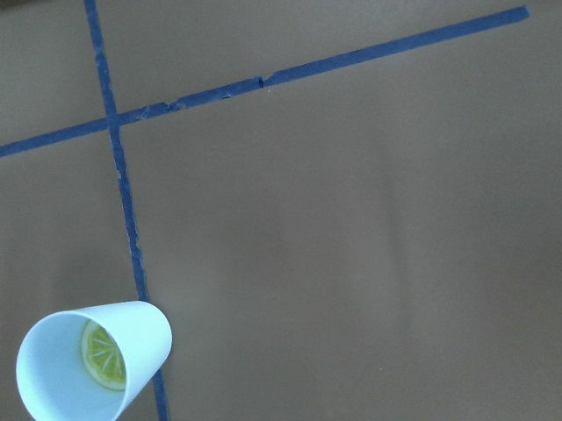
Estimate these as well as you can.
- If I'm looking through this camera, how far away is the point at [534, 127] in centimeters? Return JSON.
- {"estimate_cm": 28}
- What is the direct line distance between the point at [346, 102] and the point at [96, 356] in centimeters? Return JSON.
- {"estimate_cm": 26}
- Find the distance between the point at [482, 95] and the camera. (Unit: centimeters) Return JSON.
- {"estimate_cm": 29}
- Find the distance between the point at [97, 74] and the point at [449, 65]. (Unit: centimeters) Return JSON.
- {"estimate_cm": 28}
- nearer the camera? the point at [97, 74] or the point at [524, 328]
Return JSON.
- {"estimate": "point at [524, 328]"}
